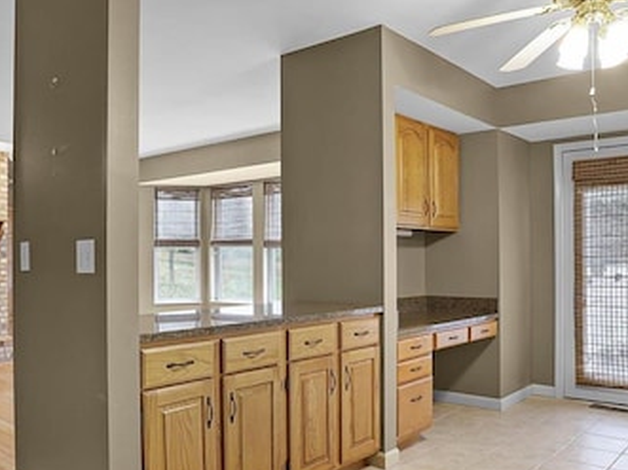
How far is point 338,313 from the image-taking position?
3.20m

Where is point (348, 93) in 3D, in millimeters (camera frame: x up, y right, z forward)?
(822, 199, 3657)

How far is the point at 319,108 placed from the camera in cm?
384

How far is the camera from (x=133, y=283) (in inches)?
86.9

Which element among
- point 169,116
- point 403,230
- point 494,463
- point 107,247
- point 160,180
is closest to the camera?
point 107,247

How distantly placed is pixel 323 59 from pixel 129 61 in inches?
68.6

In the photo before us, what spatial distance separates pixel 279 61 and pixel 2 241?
15.3ft

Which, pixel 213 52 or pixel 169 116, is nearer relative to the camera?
pixel 213 52

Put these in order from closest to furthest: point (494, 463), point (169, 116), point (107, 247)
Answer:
point (107, 247) → point (494, 463) → point (169, 116)

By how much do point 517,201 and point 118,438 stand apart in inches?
151

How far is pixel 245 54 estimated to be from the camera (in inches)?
155

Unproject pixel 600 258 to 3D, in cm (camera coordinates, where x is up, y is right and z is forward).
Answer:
(-20, 229, 495)

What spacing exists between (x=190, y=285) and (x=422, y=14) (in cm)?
547

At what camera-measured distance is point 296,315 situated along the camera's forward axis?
303 centimetres

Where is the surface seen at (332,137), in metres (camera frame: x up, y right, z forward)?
(0.58, 0.11, 3.76)

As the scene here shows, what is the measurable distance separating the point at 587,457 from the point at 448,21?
2633 mm

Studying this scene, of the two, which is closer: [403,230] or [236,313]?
[236,313]

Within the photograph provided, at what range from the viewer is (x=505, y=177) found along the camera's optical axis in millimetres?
4871

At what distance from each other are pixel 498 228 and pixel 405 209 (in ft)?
3.18

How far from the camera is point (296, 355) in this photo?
296 cm

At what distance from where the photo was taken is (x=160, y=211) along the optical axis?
7.94m

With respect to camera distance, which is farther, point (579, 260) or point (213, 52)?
point (579, 260)

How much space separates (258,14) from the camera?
10.9 feet
